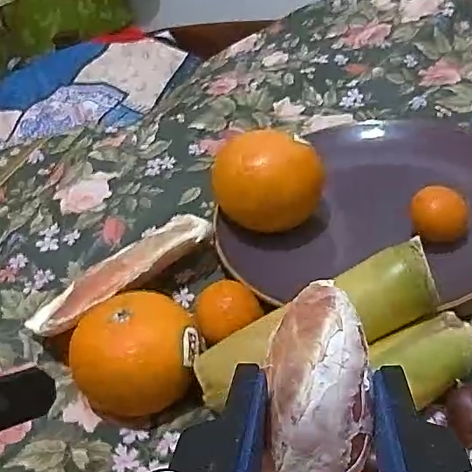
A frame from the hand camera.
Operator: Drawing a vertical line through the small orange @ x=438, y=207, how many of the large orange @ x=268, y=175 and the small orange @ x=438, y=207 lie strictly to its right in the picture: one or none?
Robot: none
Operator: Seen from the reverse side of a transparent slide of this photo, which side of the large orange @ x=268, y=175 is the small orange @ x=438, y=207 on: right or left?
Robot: left
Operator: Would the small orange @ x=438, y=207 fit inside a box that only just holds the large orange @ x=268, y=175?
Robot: yes
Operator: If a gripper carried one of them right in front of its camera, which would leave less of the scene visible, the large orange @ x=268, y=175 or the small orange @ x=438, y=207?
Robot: the large orange
